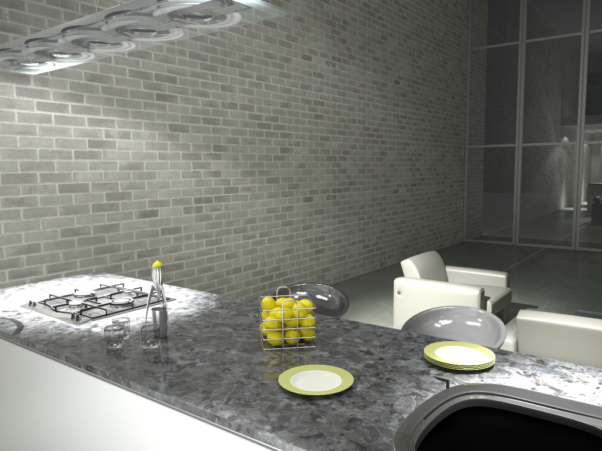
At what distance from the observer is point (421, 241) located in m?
9.46

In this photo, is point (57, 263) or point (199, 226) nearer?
point (57, 263)

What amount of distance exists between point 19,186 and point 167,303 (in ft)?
6.78

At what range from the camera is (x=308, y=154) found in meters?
6.57

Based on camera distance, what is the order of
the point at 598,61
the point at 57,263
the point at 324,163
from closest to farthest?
the point at 57,263 → the point at 324,163 → the point at 598,61

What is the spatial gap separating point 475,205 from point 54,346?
33.4 ft

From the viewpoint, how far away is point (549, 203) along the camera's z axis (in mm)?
10067

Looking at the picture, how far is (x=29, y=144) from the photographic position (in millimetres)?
3819

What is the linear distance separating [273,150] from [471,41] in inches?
263

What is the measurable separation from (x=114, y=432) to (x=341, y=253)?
230 inches

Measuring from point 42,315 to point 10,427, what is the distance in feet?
1.48

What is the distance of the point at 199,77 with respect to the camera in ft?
16.6

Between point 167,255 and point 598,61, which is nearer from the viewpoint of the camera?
point 167,255

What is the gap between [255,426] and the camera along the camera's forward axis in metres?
1.26

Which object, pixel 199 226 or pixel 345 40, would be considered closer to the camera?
pixel 199 226

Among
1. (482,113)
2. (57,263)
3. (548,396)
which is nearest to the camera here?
(548,396)

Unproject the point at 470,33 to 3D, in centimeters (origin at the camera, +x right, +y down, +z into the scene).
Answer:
(347, -393, 1067)

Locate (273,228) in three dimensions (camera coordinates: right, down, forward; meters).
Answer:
(-0.33, 0.03, 6.10)

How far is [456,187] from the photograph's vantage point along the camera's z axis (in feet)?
35.1

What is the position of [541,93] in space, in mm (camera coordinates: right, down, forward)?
(4597, -2526, 9979)

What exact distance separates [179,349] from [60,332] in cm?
55

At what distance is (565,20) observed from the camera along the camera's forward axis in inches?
378

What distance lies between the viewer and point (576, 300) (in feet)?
20.3
